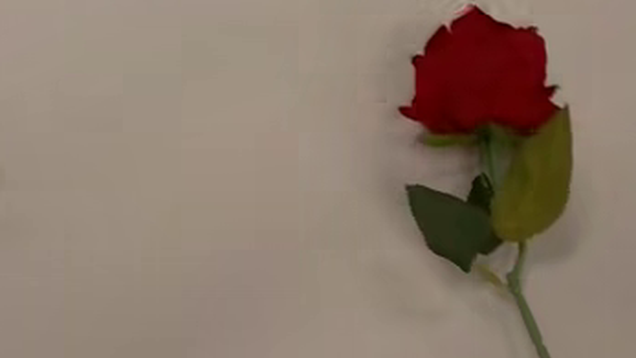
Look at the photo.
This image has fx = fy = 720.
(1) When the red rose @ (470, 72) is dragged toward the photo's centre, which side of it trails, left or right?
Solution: right
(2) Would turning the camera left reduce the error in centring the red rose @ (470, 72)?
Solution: no
